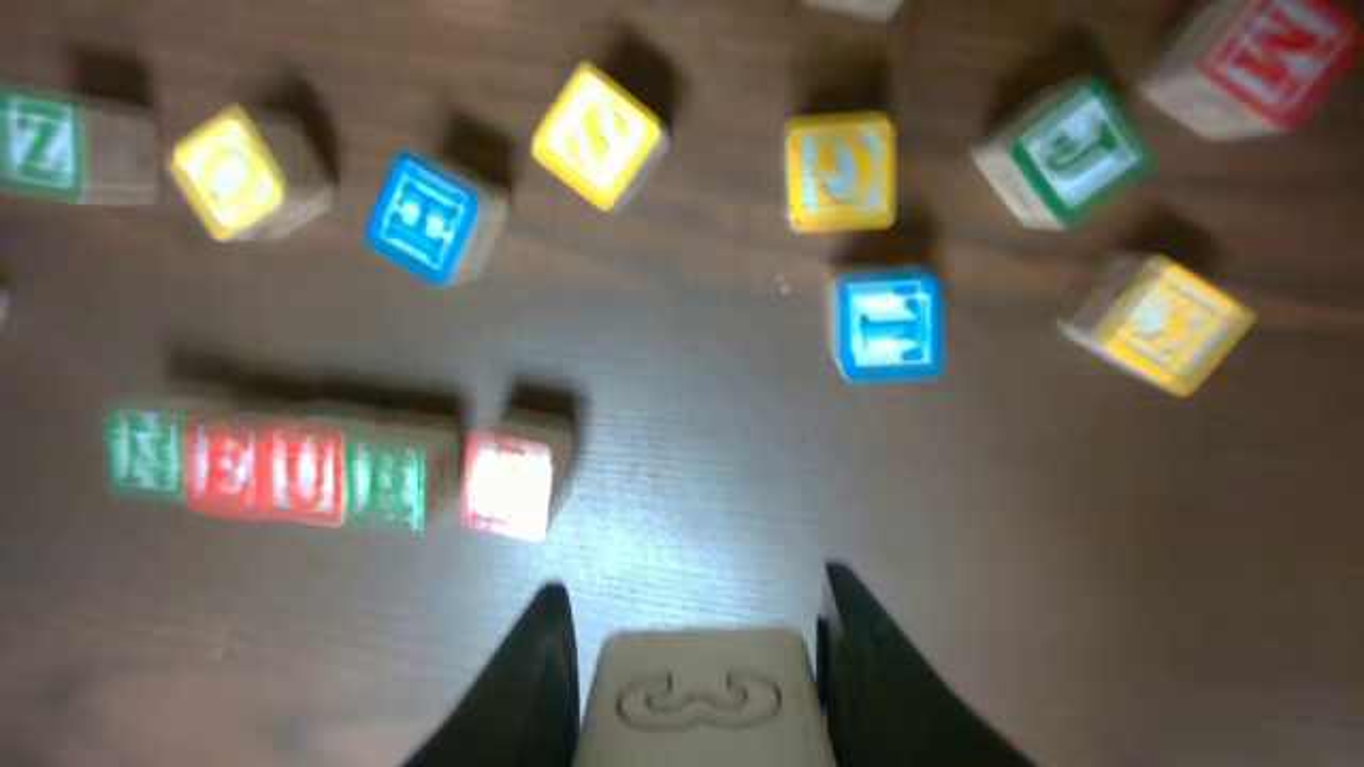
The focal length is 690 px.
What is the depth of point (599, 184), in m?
0.210
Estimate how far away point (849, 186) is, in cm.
20.3
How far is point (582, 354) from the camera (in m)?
0.254
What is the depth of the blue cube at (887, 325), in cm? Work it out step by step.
Real size: about 3.4 cm
Edge pixels: (830, 328), (942, 323)
Size in the image = sqrt((942 - 830)^2 + (328 - 323)^2) = 112 px
Distance = focal length * real size / size in the image = 690 * 3.4 / 112 = 20.9 cm
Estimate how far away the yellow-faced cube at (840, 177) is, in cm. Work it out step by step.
Real size: about 3.2 cm
Edge pixels: (840, 116), (840, 229)
Size in the image = 229 - 116 = 113 px
Distance = focal length * real size / size in the image = 690 * 3.2 / 113 = 19.5 cm
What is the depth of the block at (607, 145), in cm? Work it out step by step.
Real size: about 3.4 cm
Edge pixels: (552, 104), (646, 174)
Size in the image = sqrt((646 - 552)^2 + (174 - 104)^2) = 117 px
Distance = focal length * real size / size in the image = 690 * 3.4 / 117 = 20.1 cm
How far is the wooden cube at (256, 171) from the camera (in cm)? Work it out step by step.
Real size: about 4.3 cm
Edge pixels: (195, 208), (308, 140)
Size in the image = sqrt((308 - 195)^2 + (208 - 140)^2) = 132 px
Distance = focal length * real size / size in the image = 690 * 4.3 / 132 = 22.5 cm
